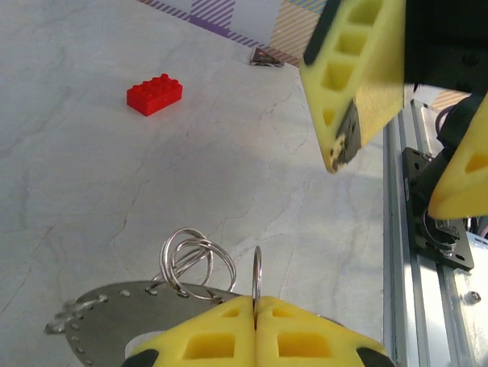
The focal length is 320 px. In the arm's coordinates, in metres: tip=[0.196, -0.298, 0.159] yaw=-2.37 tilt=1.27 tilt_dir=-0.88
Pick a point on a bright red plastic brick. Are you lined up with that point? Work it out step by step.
Bright red plastic brick: pixel (148, 97)
Spot straight below the gripper: below the image
Offset right in the image ≈ -0.095 m
Offset up in the image ≈ 0.291 m
Image right, in the arm's axes = (cos(yaw), sin(yaw)) = (cos(-2.37), sin(-2.37)) = (-0.717, -0.697)
Image up, in the arm's axes = (-sin(yaw), cos(yaw)) = (0.697, -0.717)
Move = offset right × image right + offset up × image up = -0.095 × (-0.717, -0.697) + 0.291 × (0.697, -0.717) = (0.271, -0.142) m
Goal = tip + move = (0.196, -0.298) + (0.271, -0.142) = (0.467, -0.440) m
Distance to move = √(0.271² + (-0.142)²) = 0.306 m
Lined up (within 0.02 m)? 0.306 ≥ 0.02, so no
